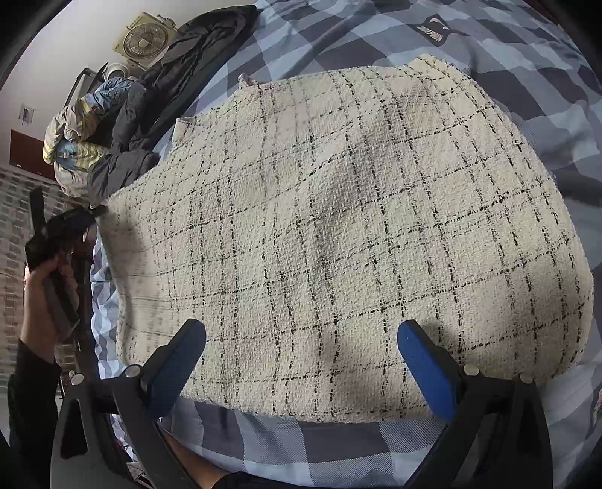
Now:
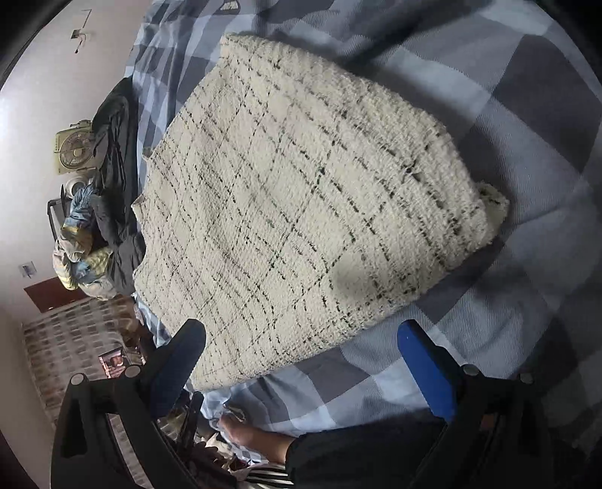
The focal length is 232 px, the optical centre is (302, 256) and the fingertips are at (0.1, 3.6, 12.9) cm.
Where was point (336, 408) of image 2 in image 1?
[323, 471]
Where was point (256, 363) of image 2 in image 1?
[262, 403]
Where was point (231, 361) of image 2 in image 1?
[218, 382]
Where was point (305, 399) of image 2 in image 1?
[280, 449]
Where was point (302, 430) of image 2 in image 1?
[253, 473]
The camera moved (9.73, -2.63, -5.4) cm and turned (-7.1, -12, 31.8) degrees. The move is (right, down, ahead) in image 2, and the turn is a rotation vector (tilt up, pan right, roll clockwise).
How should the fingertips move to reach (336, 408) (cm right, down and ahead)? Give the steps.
In image 1: (323, 471)
Lens distortion: too large to triangulate
Depth ≈ 18.6 cm
Right of the camera ≈ 3.3 cm
Down from the camera ≈ 14.6 cm
Offset = (right, down, depth) − fingertips = (3.3, 14.6, 18.6) − (0.1, 3.6, 12.9) = (3.2, 11.0, 5.7) cm
Between the fingers? no
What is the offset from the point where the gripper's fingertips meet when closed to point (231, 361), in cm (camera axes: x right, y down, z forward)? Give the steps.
In image 1: (218, 382)
Lens distortion: too large to triangulate
Depth ≈ 22.4 cm
Right of the camera ≈ -7.7 cm
Down from the camera ≈ 11.4 cm
Offset = (right, down, depth) − fingertips = (-7.7, 11.4, 22.4) − (0.1, 3.6, 12.9) = (-7.8, 7.8, 9.5) cm
Between the fingers? no
